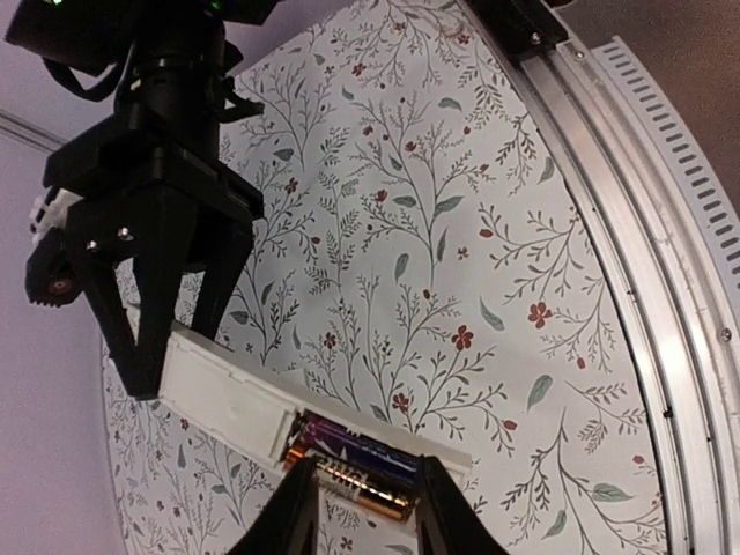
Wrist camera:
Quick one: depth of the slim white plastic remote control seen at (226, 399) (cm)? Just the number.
12.8

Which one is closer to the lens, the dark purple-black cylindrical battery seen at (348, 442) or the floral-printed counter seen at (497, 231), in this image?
dark purple-black cylindrical battery

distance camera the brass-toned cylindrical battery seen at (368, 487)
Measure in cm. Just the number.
11.0

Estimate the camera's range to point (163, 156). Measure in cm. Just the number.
12.8

